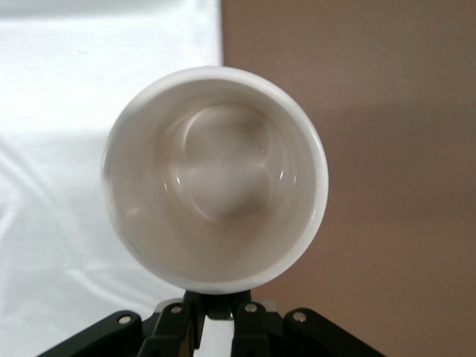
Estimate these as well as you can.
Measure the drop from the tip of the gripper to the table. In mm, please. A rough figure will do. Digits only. 166
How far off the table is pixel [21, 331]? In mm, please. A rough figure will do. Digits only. 0
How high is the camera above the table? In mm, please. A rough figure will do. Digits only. 311
